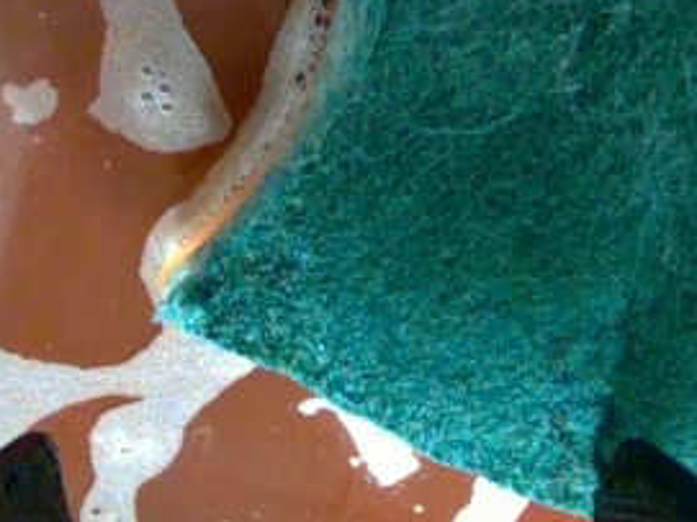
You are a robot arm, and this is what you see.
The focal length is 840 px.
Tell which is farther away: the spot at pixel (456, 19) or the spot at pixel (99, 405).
The spot at pixel (99, 405) is the more distant one.

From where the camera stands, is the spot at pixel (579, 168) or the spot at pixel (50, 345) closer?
That would be the spot at pixel (579, 168).

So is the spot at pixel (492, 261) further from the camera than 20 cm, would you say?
nope

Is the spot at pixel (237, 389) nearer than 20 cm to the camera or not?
yep

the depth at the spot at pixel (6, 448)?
That's 8.7 cm.

